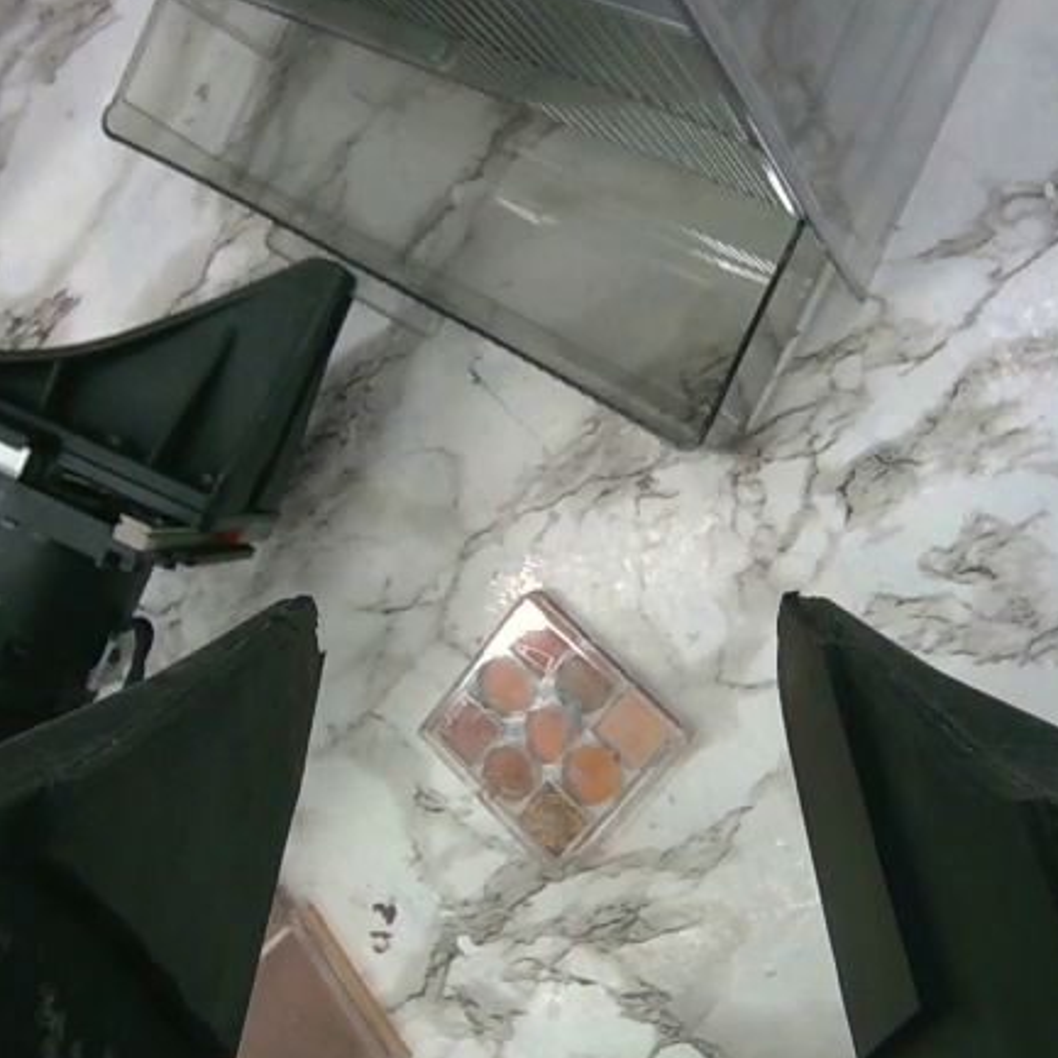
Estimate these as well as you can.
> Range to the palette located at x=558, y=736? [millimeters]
311 millimeters.
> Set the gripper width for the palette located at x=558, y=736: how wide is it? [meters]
0.070 meters.
